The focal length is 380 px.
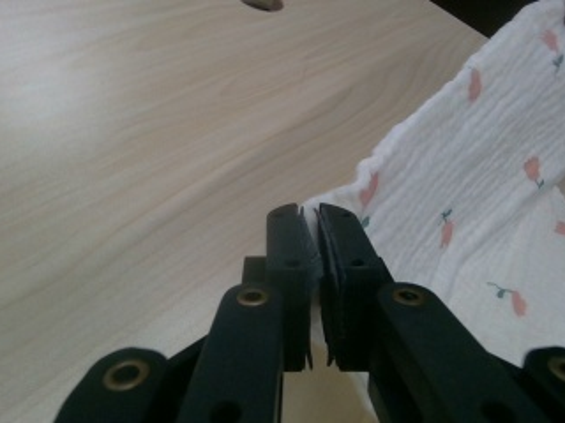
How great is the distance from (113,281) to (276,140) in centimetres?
13.8

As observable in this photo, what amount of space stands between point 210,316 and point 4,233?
0.10 meters

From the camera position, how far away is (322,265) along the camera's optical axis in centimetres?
9.4

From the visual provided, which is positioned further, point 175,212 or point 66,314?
point 175,212

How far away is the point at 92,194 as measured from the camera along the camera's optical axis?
19.3 centimetres

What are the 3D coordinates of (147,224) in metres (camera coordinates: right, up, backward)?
(-0.069, -0.007, -0.193)

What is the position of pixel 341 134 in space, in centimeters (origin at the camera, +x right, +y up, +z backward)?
(4.3, 5.6, -28.2)

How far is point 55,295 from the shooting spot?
160 mm

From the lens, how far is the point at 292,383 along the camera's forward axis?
0.548 feet

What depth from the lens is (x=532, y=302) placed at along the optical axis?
0.767 ft

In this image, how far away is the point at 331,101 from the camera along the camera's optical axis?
0.30m

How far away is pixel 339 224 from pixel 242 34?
0.916 ft

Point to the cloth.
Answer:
[472,203]

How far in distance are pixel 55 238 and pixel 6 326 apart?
0.04 metres

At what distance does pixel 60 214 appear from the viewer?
7.19 inches

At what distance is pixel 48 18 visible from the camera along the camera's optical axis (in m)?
0.27

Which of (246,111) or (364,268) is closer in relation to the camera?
(364,268)

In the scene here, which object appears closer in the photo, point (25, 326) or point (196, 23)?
point (25, 326)
